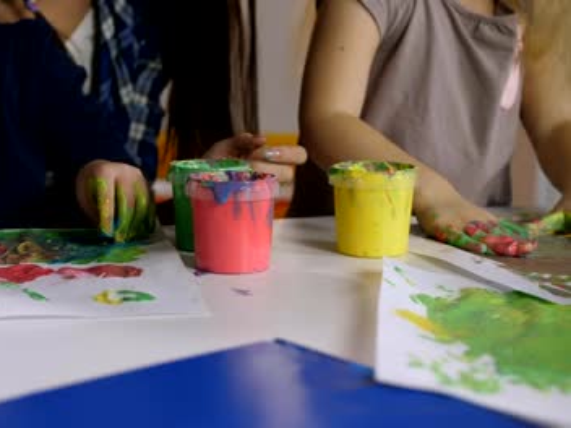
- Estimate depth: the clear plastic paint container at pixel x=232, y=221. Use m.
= 1.22
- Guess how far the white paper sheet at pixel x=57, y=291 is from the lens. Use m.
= 1.15
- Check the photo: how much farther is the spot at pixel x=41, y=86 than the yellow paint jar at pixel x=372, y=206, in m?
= 0.38
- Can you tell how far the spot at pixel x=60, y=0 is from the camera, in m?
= 1.92
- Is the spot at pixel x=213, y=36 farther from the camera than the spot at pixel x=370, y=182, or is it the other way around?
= spot at pixel x=213, y=36
